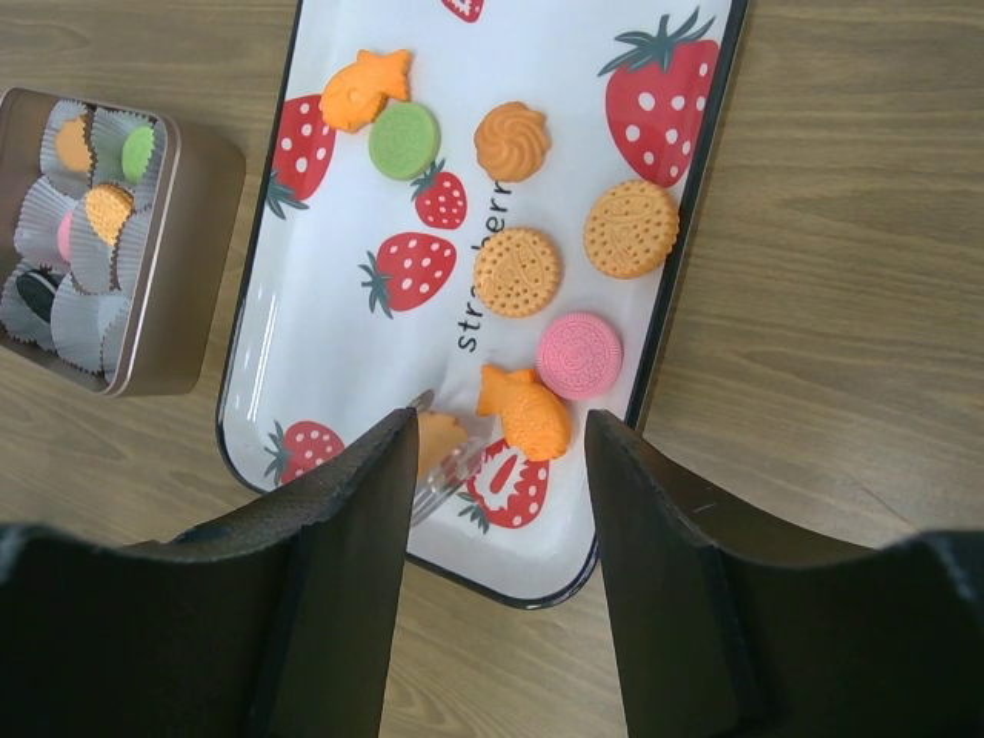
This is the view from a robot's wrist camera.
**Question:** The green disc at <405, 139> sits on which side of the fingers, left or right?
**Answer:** From what I can see, left.

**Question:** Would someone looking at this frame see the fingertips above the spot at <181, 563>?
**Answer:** Yes.

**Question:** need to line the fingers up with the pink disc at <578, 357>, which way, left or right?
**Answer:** For the pink disc at <578, 357>, it's right.

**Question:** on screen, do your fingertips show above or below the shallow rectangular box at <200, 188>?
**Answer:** The fingertips appear below the shallow rectangular box at <200, 188> in the frame.

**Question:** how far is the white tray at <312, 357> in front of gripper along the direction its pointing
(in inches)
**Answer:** Something like 6.5 in.

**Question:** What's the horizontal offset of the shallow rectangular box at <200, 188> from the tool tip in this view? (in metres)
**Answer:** 0.188 m to the left, roughly.

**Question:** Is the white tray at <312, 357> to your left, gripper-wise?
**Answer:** yes

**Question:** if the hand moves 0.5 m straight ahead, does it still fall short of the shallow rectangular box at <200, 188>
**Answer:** no

